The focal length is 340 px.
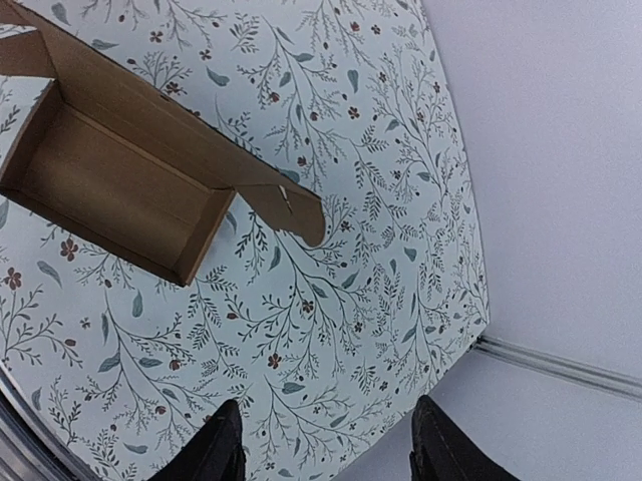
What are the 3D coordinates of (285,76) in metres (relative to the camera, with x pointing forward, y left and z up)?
(0.350, 0.041, 0.179)

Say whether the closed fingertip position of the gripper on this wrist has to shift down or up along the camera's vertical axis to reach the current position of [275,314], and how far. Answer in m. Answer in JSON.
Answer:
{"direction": "down", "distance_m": 0.032}

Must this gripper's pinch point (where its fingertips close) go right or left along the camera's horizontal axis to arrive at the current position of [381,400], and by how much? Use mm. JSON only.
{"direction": "right", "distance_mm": 92}

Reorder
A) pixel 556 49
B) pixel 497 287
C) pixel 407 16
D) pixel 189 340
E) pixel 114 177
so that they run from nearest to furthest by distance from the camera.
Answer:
pixel 114 177
pixel 189 340
pixel 556 49
pixel 407 16
pixel 497 287

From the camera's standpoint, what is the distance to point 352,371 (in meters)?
0.449

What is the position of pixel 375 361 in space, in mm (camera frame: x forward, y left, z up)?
(474, -78, -180)

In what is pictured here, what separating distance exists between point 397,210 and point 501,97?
0.257m

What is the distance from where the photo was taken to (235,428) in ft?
0.286

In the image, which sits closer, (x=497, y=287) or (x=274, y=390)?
(x=274, y=390)

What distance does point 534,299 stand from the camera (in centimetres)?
56.2

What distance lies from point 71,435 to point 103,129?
0.305 meters

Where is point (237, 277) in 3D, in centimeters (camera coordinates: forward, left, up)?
(34.4, 8.8, -4.0)

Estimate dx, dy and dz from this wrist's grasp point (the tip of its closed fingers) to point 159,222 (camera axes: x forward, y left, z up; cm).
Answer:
(19.8, 15.1, 6.7)

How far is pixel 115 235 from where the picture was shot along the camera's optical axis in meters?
0.269

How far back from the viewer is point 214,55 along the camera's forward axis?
0.302 meters

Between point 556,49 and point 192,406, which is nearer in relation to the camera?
point 192,406

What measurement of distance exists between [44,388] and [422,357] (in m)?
0.540

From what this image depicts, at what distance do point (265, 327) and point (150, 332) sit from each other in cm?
12.6

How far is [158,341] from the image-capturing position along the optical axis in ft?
0.984

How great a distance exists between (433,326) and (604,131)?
41.4cm

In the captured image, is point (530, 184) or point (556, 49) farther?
point (530, 184)

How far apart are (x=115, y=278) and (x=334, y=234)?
24.8 centimetres

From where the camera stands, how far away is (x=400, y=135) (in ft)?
1.506

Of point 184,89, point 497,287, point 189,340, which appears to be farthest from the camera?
point 497,287

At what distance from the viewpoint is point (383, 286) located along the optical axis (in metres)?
0.465

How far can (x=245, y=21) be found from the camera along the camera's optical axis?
31.4cm

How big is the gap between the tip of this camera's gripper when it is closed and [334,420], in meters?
0.406
